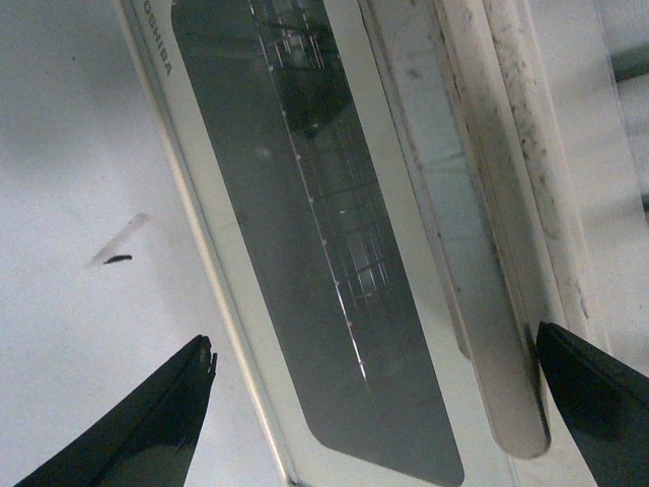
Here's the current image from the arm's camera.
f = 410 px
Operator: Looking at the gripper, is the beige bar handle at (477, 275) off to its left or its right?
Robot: right
